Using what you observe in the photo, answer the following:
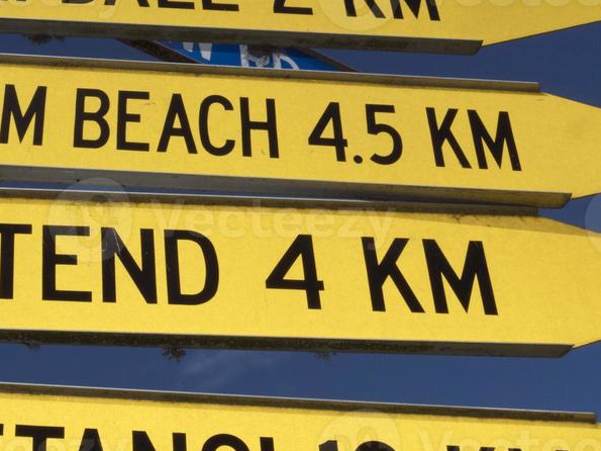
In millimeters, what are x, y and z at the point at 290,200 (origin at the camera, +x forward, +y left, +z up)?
(4045, 31, 82)

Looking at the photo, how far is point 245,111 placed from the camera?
4.28 meters

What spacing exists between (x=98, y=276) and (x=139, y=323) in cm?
21

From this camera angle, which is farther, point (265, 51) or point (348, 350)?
point (265, 51)

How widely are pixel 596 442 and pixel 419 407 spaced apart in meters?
0.56

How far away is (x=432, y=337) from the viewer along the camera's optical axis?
12.3 ft

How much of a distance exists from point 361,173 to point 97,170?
2.89ft

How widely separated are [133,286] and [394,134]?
112 cm

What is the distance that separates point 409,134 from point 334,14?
673 mm

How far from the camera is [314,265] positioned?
12.7 ft

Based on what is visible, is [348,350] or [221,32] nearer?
[348,350]

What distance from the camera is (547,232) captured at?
161 inches

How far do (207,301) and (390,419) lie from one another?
0.67 m

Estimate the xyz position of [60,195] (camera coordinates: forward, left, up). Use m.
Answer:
(3.95, 0.76, 0.09)

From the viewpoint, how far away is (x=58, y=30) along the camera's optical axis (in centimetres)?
447

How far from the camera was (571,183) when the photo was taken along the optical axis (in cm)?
422

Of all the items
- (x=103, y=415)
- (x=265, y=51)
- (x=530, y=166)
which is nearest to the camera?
(x=103, y=415)

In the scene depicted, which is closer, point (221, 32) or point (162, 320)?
point (162, 320)

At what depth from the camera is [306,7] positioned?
15.4 ft

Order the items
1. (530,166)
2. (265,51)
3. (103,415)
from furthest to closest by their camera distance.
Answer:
(265,51)
(530,166)
(103,415)

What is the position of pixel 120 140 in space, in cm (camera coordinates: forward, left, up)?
(414, 60, 29)

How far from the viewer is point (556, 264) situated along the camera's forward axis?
3992 millimetres

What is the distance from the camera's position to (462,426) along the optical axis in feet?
12.0
